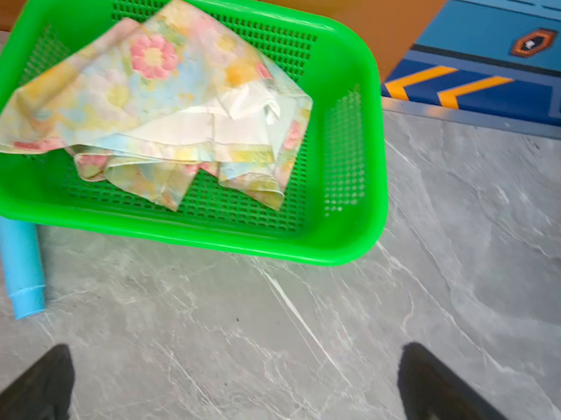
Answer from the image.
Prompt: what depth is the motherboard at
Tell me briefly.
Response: The camera can't see the motherboard from here.

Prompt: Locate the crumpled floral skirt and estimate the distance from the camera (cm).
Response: 154,100, 35.9 cm

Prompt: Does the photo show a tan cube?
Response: Nope.

